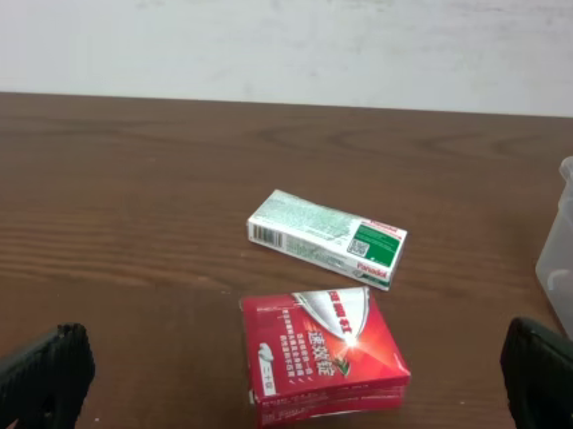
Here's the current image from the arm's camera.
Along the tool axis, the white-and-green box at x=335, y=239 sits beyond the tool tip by eight inches.
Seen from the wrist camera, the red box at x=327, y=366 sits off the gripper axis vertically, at five inches down.
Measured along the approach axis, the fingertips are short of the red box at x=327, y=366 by four inches.
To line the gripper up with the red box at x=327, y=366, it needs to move one inch to the right.
